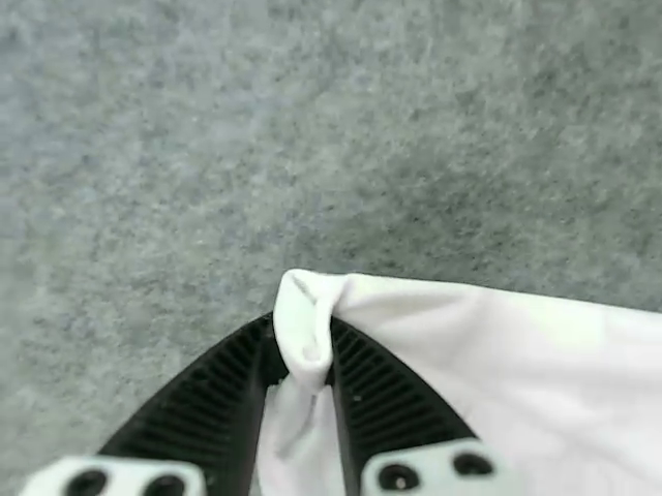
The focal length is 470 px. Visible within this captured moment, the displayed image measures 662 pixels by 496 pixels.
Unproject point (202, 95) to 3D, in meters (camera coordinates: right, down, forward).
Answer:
(-0.026, -0.033, 0.104)

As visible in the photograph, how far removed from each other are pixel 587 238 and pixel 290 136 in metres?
0.078

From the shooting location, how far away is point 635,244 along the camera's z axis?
4.72 inches

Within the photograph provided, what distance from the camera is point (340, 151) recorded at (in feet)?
0.358

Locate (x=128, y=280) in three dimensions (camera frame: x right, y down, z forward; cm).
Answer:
(-5.0, 0.9, 12.3)

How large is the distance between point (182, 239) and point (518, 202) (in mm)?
83

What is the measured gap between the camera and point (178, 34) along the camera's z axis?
0.327ft

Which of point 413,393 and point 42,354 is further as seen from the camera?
point 42,354

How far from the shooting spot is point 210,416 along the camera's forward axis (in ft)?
0.291

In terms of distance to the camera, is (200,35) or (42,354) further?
(42,354)

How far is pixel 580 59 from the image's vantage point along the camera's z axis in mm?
102

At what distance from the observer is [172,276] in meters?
0.122

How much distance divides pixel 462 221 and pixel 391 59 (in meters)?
0.042

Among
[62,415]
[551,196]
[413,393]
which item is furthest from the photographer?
[62,415]

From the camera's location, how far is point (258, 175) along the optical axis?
11.1cm

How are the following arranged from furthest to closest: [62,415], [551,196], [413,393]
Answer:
[62,415], [551,196], [413,393]

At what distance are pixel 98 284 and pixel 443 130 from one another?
0.095 meters

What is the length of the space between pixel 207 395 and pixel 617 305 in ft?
0.355

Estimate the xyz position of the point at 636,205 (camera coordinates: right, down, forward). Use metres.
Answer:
(0.077, -0.010, 0.115)

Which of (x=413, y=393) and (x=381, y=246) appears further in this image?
(x=381, y=246)

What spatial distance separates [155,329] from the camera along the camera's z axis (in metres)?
0.129

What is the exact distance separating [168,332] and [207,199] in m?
0.041

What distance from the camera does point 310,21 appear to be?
99mm
